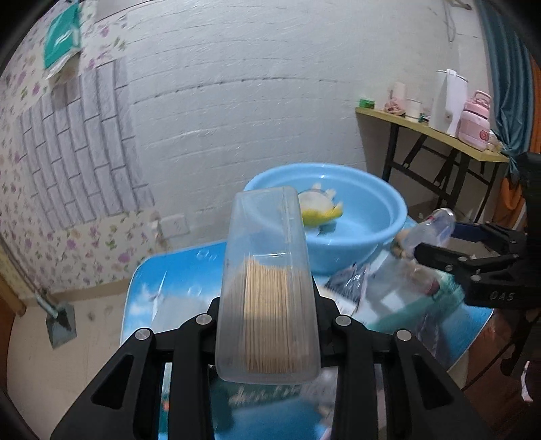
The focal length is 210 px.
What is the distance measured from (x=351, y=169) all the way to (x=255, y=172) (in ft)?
1.560

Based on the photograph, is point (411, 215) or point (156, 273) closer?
point (156, 273)

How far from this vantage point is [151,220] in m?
0.743

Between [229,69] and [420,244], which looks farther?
[229,69]

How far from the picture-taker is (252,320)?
0.247 feet

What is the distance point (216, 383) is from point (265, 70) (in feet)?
2.670

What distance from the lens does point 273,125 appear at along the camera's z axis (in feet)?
2.312

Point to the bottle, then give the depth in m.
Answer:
(429,230), 0.134 m

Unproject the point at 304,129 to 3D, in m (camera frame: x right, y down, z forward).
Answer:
(0.127, -0.382, 0.749)

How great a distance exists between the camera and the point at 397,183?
1.120 meters

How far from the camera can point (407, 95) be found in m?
0.770

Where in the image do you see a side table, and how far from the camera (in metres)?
(423,129), 0.481 metres

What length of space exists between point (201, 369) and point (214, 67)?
0.747m

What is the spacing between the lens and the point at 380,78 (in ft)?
2.252

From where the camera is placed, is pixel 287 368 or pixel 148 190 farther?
pixel 148 190

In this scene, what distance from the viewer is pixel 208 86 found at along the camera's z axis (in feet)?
1.794

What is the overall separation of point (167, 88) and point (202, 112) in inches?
6.09

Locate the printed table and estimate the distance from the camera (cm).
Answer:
(176, 288), 28.2 cm

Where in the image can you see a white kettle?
(448,102)

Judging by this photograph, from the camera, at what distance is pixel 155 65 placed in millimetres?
435

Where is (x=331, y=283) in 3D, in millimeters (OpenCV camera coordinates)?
(77, 74, 256)
